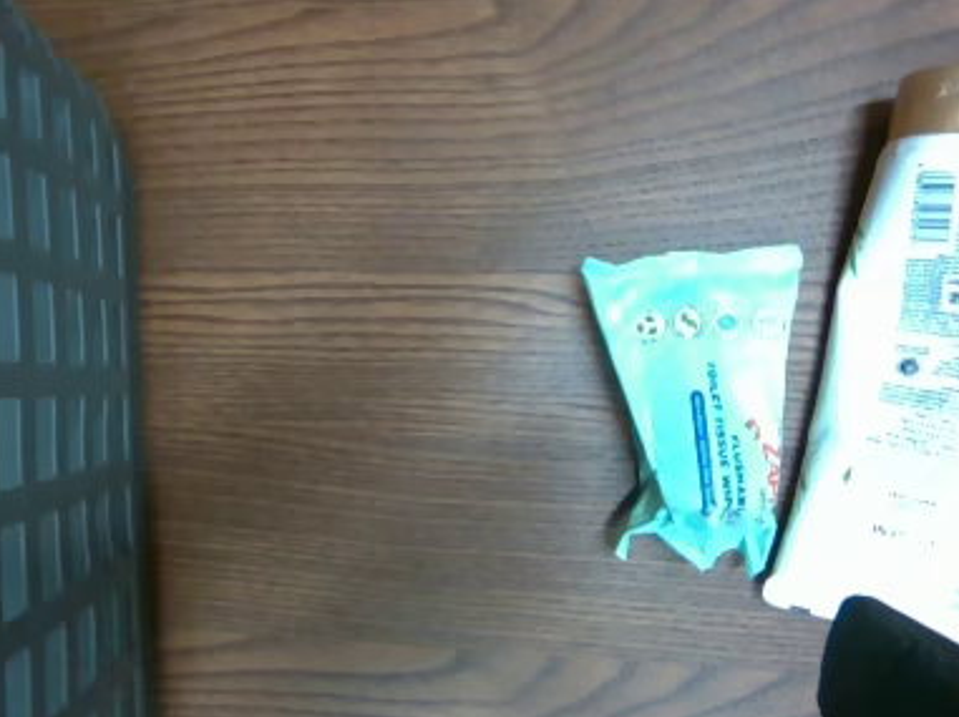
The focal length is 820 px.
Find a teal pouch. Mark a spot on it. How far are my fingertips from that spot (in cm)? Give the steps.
Where the fingertips would meet: at (370, 641), depth ≈ 9.5 cm
Teal pouch: at (690, 308), depth ≈ 31.5 cm
Ahead = object depth − fingertip depth = 31.5 − 9.5 = 22.0 cm
Right of the fingertips ≈ 12.2 cm
Down from the fingertips ≈ -5.1 cm
Total distance = √(ahead² + right² + down²) = √(22.0² + 12.2² + (-5.1)²) = 25.7 cm
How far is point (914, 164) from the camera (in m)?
0.300
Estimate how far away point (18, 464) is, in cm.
24.7
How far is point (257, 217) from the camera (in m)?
0.372
